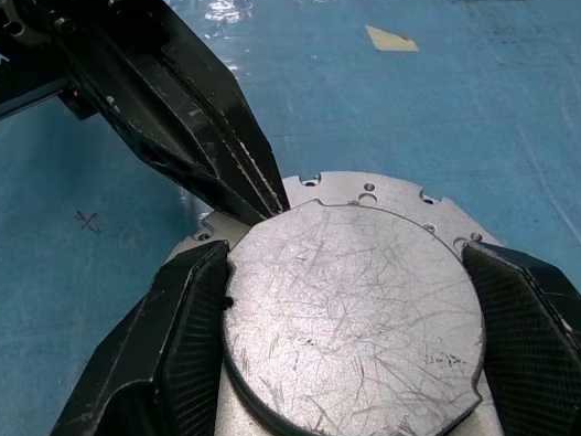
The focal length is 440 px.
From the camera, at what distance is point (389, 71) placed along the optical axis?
0.229m

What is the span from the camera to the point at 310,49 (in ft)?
0.781

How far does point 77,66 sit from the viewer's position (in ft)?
0.351

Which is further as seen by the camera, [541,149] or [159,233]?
[541,149]

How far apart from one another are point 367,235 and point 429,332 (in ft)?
0.083

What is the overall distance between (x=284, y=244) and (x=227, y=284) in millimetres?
15

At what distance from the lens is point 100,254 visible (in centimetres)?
14.8

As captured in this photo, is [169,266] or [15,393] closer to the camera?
[169,266]

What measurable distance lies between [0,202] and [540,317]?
17.4 centimetres

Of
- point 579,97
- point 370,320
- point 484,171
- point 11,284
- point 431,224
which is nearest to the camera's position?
point 370,320

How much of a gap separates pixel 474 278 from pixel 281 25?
20.7cm

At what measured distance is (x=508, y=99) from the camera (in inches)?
8.65

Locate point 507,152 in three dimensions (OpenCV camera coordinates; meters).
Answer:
(0.098, -0.029, 0.194)

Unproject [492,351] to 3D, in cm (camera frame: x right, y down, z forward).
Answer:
(3.9, 2.6, 8.3)

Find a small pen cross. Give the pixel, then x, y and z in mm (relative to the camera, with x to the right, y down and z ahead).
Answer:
[87, 222], at (-72, 2, 156)

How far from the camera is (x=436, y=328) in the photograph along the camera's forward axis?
8.2 centimetres

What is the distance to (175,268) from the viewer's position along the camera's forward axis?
8.2 cm

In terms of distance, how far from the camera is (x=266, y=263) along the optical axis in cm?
9.4
